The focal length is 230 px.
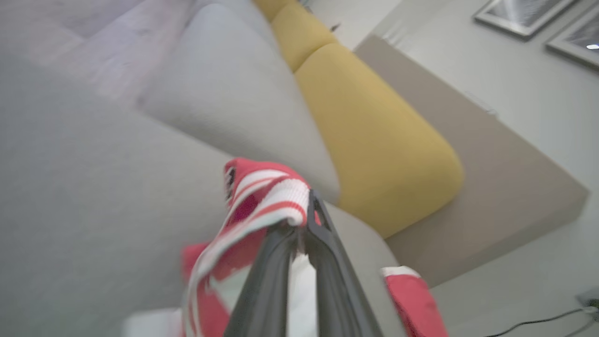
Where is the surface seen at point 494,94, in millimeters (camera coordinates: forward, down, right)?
(1134, -431, 1001)

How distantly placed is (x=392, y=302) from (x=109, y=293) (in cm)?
44.9

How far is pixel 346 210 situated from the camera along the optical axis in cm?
78.0

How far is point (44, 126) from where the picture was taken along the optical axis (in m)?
0.18

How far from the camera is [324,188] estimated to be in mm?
681

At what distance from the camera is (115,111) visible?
9.99 inches

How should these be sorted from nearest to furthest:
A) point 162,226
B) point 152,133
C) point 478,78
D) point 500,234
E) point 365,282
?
point 162,226, point 152,133, point 365,282, point 500,234, point 478,78

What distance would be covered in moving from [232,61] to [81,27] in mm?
673

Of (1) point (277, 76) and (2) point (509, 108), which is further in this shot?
(2) point (509, 108)

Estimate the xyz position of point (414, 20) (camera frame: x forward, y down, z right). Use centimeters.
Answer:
(156.3, -111.1, 81.1)

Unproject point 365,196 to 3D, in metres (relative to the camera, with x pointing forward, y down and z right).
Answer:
(0.749, 0.060, 0.217)

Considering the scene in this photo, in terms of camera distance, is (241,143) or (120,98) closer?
(241,143)

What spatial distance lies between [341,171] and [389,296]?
47.8 centimetres

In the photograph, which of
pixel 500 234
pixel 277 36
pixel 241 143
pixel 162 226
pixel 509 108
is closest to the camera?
pixel 162 226

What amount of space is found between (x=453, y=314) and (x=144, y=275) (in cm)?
118.6

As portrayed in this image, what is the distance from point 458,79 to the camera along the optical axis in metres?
1.30

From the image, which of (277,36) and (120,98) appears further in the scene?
(277,36)

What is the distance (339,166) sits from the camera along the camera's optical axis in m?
0.86

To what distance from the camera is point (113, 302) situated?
5.70 inches

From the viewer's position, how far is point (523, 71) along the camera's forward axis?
3.521 feet

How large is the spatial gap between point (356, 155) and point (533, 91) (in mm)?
972

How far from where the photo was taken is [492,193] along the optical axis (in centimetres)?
75.6

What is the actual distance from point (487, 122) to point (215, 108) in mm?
974
